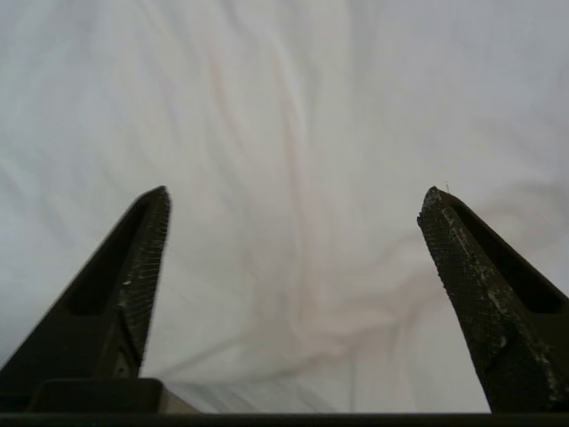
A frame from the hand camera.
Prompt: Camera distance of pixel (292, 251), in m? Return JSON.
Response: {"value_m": 0.323}

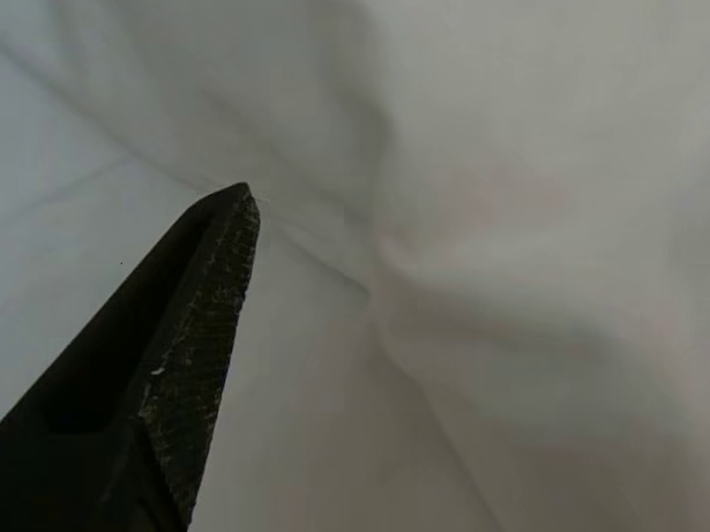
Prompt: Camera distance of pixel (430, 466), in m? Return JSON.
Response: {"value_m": 0.227}

